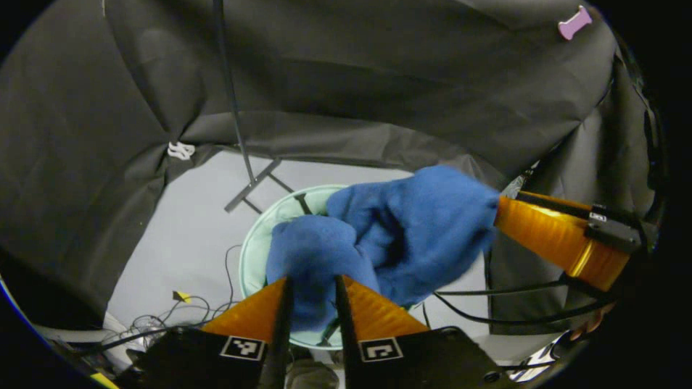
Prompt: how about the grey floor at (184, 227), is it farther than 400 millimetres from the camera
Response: yes

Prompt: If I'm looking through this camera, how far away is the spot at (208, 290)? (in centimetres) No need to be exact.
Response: 72 centimetres

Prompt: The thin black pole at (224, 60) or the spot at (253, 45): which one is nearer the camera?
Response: the thin black pole at (224, 60)

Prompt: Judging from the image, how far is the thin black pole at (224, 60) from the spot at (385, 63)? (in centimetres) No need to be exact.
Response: 40 centimetres

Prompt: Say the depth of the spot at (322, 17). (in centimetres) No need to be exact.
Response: 37 centimetres

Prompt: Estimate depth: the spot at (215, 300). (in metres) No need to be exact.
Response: 0.71 metres

